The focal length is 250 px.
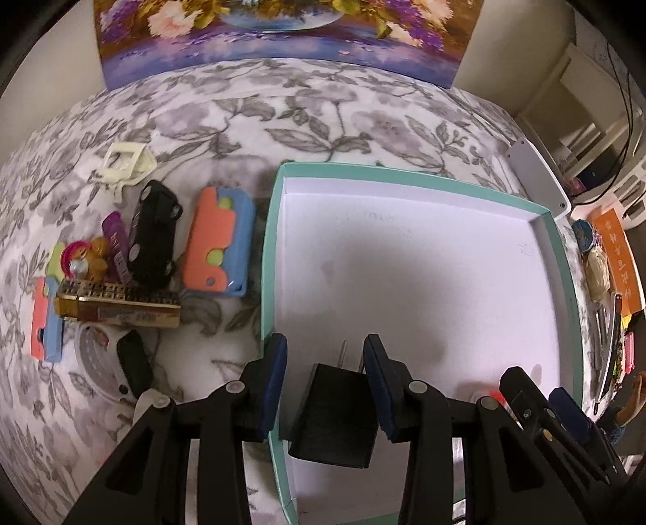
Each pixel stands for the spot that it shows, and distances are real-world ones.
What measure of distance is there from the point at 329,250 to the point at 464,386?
0.137m

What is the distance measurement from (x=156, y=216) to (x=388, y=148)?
0.200m

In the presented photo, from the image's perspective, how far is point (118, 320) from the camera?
3.91 inches

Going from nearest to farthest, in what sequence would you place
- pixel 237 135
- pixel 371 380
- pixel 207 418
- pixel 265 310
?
pixel 207 418
pixel 371 380
pixel 265 310
pixel 237 135

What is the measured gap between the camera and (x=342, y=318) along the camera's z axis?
0.148m

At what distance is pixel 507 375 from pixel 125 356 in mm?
217

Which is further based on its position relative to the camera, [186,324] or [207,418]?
[186,324]

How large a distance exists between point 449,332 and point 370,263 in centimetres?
7.5

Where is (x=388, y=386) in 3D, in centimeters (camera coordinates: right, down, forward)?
(2.4, 3.8, 8.0)

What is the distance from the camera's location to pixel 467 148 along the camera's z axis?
9.04 inches

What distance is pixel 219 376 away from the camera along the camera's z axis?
0.130 m

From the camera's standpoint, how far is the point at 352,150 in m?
0.196

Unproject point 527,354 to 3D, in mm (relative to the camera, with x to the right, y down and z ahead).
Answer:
(185, 69, 158)

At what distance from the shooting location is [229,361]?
134 millimetres

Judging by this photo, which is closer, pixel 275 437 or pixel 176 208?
pixel 275 437

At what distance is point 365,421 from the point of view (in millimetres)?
107

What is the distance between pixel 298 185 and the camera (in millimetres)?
163
